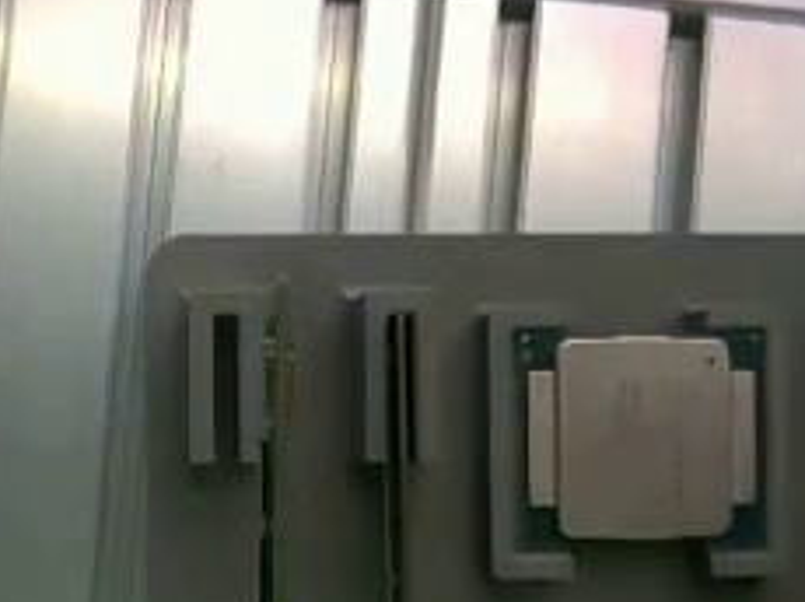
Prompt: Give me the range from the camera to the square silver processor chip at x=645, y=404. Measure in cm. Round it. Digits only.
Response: 29

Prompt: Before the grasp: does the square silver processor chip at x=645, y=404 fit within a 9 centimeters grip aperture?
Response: yes

